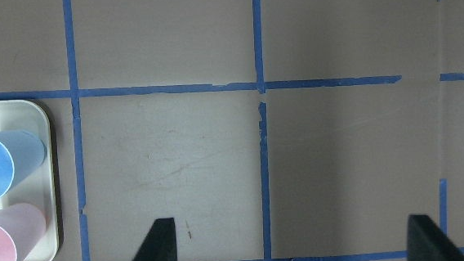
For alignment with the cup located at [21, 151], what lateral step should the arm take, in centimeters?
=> I'd say 29.0 centimeters left.
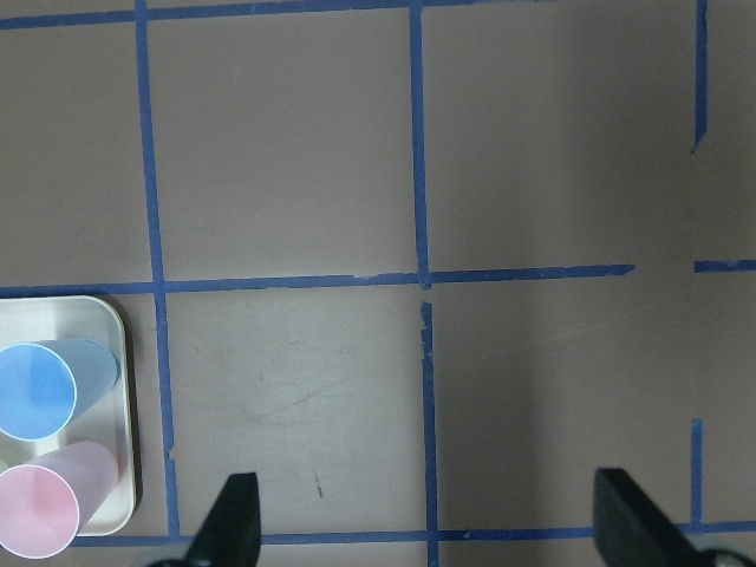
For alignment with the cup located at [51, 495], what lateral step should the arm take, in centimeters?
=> I'd say 29.4 centimeters left.
